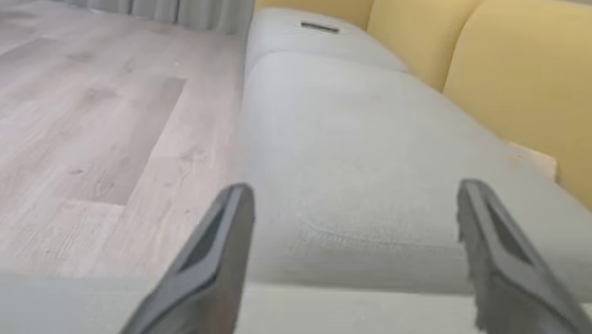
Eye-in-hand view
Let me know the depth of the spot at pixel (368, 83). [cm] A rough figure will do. 127 centimetres.
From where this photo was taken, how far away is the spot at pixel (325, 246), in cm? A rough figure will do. 63 centimetres.
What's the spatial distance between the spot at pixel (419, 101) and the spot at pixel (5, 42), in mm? 2010 millimetres.
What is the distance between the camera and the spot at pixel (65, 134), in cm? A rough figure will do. 158 centimetres.
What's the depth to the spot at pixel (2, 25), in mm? 2689 millimetres.
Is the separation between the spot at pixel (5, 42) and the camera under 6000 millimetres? Yes.
